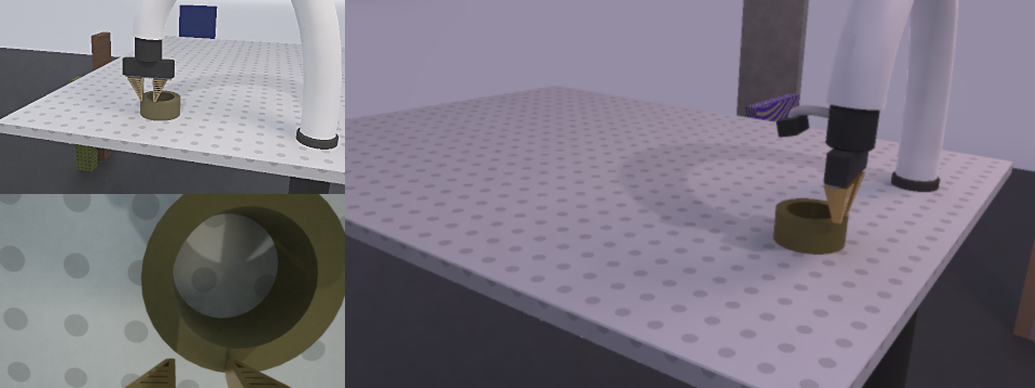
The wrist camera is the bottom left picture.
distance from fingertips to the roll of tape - 7.1 cm.
